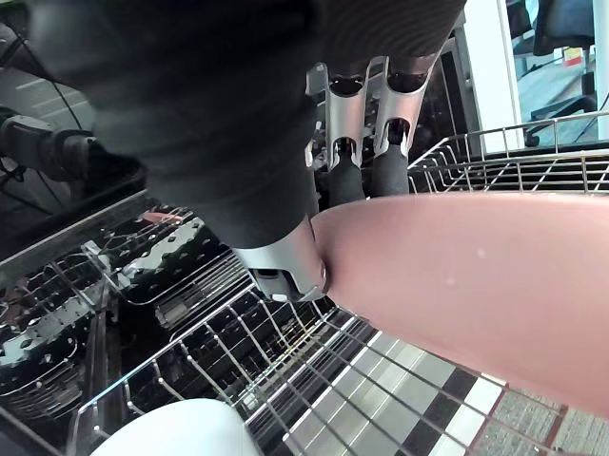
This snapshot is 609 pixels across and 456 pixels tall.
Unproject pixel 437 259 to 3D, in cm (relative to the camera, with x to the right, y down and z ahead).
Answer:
(4.1, 0.6, 8.3)

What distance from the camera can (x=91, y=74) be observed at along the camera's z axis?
4.4 centimetres

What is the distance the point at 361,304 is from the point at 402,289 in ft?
0.063

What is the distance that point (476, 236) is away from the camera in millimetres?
76

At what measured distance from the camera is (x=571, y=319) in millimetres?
63

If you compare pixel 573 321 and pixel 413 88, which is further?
pixel 413 88

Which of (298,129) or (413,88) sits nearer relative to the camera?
(298,129)

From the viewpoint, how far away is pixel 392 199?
88 millimetres

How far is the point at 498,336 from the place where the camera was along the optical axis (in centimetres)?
7.7

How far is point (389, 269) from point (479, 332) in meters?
0.030

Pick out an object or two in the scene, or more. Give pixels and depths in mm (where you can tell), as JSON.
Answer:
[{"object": "pink cup", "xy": [476, 275], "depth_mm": 78}, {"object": "rack", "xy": [286, 365]}]

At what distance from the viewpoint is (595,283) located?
0.194 feet

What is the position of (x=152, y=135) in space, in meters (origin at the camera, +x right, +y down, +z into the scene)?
(-0.026, -0.019, 0.053)

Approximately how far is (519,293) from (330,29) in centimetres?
7.6

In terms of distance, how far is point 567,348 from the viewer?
0.215 feet

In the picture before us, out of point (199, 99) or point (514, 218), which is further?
point (514, 218)

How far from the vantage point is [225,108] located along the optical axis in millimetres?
51

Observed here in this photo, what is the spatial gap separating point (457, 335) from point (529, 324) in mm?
20
